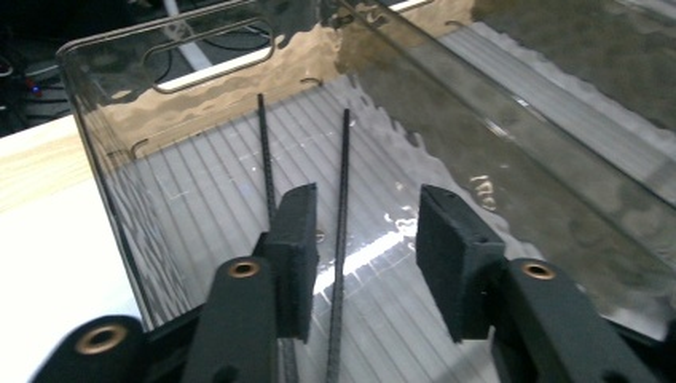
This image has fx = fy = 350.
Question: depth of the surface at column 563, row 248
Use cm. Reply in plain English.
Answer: The z-distance from the camera to the surface at column 563, row 248 is 15.1 cm.

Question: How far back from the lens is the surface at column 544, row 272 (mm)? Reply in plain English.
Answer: The camera sees the surface at column 544, row 272 at a depth of 69 mm.

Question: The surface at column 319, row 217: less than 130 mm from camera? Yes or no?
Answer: No.

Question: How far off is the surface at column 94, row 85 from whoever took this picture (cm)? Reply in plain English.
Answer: In camera coordinates, the surface at column 94, row 85 has a depth of 19.3 cm.

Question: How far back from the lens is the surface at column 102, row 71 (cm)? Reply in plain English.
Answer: The surface at column 102, row 71 is at a depth of 19.1 cm.

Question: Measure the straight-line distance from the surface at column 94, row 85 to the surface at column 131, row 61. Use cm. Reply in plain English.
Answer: The distance from the surface at column 94, row 85 to the surface at column 131, row 61 is 2.4 cm.

